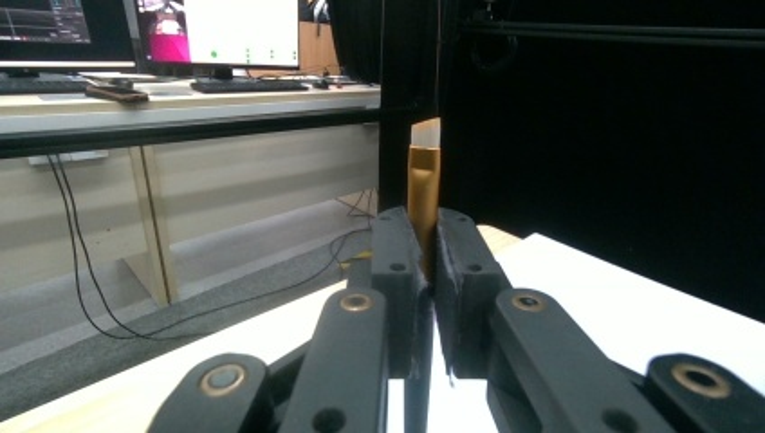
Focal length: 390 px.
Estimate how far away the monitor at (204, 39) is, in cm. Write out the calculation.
Real size ≈ 60.4 cm
Endpoints: (141, 39), (298, 39)
Size in pixels = 298 - 141 = 157 px
Depth = focal length × real size / size in pixels = 390 × 60.4 / 157 = 150.0 cm
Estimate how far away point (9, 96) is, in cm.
107.8
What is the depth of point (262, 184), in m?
1.613
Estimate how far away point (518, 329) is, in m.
0.063
